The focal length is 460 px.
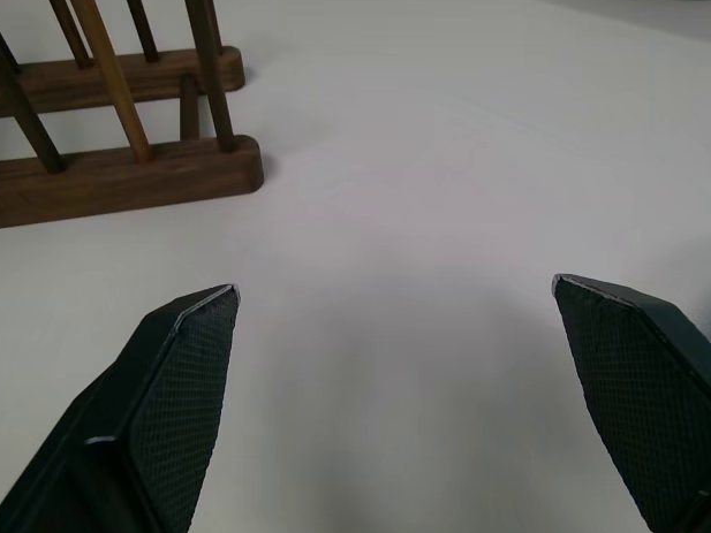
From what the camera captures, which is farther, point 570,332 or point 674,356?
point 570,332

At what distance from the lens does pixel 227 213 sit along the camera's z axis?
21.5 cm

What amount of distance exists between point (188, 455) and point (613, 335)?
74 millimetres

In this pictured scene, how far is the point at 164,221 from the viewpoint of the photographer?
213 mm

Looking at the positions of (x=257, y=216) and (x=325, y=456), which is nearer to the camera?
(x=325, y=456)

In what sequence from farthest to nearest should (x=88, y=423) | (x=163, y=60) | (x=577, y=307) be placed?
(x=163, y=60) → (x=577, y=307) → (x=88, y=423)

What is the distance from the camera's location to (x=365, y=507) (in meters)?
0.123

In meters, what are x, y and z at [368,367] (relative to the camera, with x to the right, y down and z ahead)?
(0.004, 0.034, 0.152)

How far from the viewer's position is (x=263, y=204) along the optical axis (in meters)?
0.218

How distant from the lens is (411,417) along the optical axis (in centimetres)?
14.0

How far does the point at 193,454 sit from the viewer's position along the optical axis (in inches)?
2.90

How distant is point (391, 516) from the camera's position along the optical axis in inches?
4.77

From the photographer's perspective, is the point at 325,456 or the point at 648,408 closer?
the point at 648,408

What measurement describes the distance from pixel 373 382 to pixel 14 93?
18.5 cm

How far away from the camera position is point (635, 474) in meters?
0.073

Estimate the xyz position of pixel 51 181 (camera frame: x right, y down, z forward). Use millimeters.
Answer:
(-137, -39, 204)

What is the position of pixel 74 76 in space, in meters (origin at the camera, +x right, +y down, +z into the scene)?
(-0.167, -0.113, 0.269)

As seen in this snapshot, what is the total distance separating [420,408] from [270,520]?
0.054 metres

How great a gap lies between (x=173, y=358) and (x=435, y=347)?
0.104 metres

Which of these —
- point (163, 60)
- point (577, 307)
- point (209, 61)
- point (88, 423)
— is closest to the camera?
point (88, 423)

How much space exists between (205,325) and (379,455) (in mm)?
75

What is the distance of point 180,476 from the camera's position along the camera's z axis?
0.069 m
